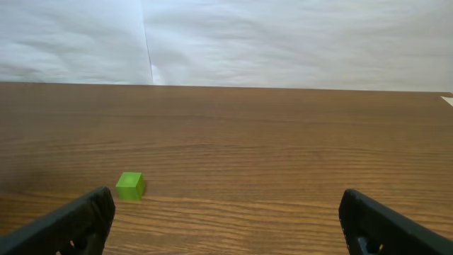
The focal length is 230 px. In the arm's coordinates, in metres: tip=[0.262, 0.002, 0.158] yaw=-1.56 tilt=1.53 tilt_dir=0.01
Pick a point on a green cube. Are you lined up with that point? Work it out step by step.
Green cube: pixel (130, 185)
Where the gripper would land, going straight down: below the image
Error right in the image ≈ -0.123 m
Error up in the image ≈ 0.145 m
Image right, in the arm's axes = (cos(yaw), sin(yaw)) = (cos(-1.56), sin(-1.56)) = (0.011, -1.000)
Image up, in the arm's axes = (-sin(yaw), cos(yaw)) = (1.000, 0.011)
Move = error right × image right + error up × image up = -0.123 × (0.011, -1.000) + 0.145 × (1.000, 0.011) = (0.144, 0.125) m
New position = tip + move = (0.262, 0.002) + (0.144, 0.125) = (0.406, 0.127) m
Distance to move = √(0.144² + 0.125²) = 0.191 m
Lined up (within 0.02 m)? 0.191 ≥ 0.02, so no
